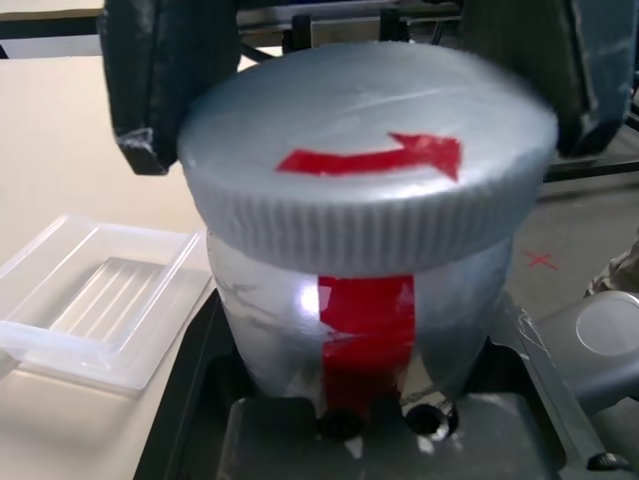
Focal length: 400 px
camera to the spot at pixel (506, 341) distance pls 7.9 cm
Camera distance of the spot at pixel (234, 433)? 6.0 cm
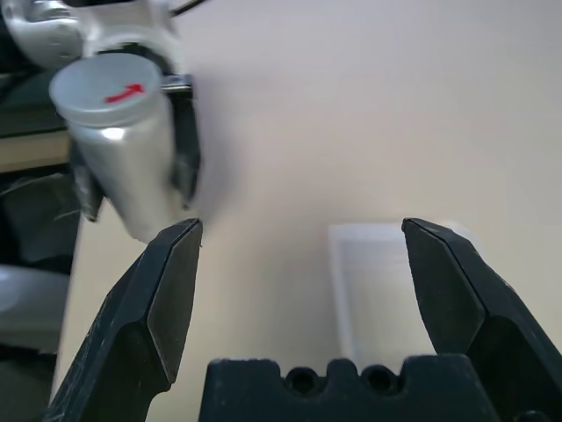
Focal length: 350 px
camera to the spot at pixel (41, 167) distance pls 112.2 cm
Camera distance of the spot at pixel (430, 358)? 6.2 cm
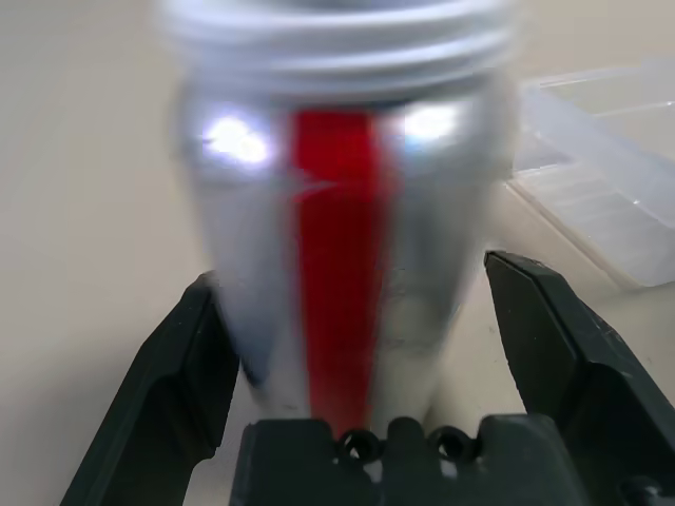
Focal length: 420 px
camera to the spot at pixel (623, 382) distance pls 7.1 cm
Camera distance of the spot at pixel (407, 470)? 5.6 cm
